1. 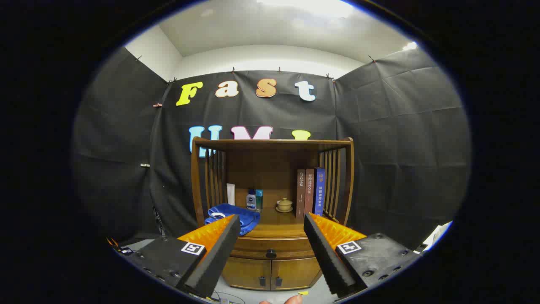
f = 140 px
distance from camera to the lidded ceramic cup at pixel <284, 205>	647 mm
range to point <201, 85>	1166 mm
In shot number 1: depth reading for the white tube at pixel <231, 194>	675 mm
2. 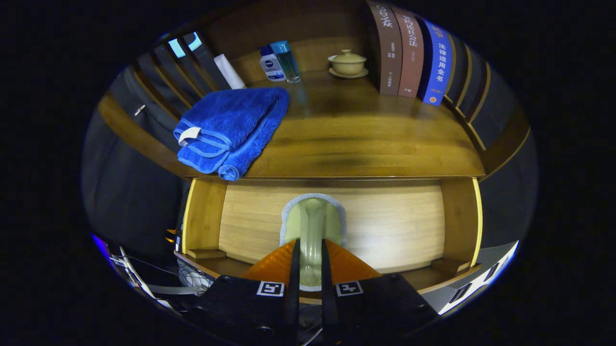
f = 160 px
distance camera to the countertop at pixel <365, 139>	196 mm
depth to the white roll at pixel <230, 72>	252 mm
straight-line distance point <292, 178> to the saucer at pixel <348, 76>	269 mm
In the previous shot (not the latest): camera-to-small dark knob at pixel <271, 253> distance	373 mm
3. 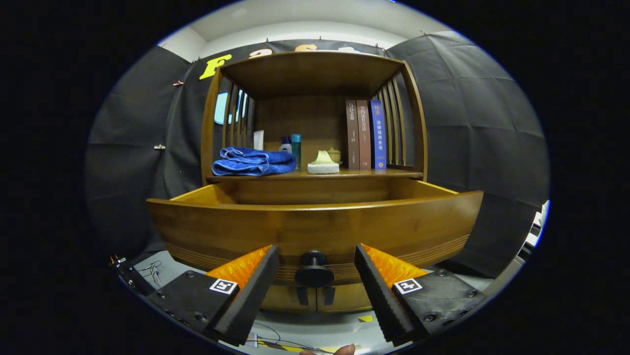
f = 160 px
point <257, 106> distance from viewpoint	613 mm
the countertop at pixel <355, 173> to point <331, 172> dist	52 mm
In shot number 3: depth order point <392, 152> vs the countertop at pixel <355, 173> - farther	point <392, 152>
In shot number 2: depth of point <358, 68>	231 mm
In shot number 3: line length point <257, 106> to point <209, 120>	379 mm
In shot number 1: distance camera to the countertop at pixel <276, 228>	481 mm
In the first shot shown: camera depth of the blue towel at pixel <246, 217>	482 mm
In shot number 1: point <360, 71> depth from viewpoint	887 mm
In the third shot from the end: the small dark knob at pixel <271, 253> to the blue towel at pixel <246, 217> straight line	192 mm
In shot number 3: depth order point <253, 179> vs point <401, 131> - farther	point <401, 131>
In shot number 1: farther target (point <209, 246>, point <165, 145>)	point <165, 145>
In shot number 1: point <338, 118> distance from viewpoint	1192 mm
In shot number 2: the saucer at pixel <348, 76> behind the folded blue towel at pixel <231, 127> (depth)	74 mm
